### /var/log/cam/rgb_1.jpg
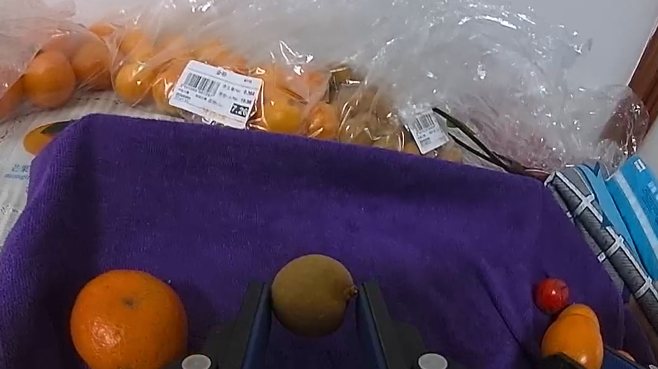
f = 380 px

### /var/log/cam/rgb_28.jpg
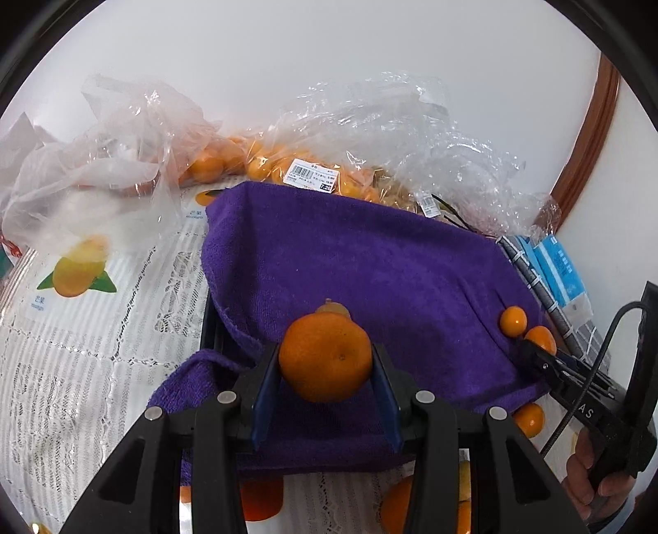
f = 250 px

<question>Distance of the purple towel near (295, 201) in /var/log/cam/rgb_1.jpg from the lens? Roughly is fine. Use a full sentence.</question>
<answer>The camera sees the purple towel near (295, 201) in /var/log/cam/rgb_1.jpg at a depth of 206 millimeters.</answer>
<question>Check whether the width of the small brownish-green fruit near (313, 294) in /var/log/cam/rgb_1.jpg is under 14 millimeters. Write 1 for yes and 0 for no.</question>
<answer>0</answer>
